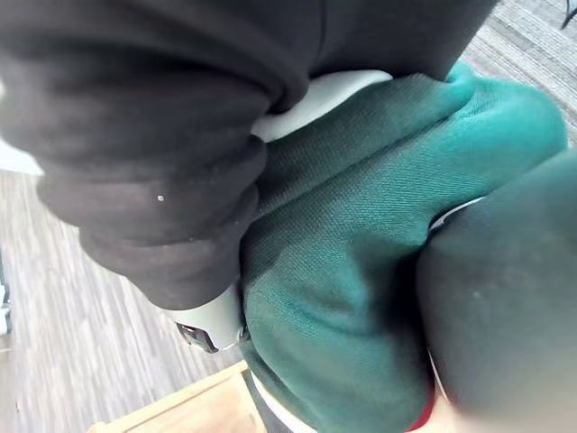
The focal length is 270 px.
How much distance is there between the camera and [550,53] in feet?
2.82

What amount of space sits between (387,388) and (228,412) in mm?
677

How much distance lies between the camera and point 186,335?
0.257 ft

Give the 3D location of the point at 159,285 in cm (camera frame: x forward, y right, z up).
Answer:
(6.2, -2.8, -1.3)

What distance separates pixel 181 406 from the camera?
0.57 m

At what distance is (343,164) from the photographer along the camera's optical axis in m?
0.07

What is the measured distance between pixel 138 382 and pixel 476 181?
4.554 feet

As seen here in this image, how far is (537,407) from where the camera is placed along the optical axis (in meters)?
0.06

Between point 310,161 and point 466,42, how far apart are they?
0.156ft

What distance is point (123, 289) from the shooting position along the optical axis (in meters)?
1.18

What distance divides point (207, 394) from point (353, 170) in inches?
27.54

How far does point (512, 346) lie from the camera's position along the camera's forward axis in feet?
0.21

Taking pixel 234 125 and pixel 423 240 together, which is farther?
pixel 423 240

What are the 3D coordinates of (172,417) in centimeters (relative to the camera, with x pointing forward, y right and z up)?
(54.2, -21.9, -37.7)

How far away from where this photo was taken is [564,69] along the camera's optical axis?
837mm

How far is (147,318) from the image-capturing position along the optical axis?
1083 mm

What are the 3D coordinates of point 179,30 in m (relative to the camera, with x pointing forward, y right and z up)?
(0.040, -0.015, 0.029)

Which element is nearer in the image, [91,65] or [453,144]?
[91,65]

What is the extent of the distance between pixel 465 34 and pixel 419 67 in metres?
0.01

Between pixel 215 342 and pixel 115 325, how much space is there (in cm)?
140.0

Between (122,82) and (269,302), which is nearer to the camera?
(122,82)
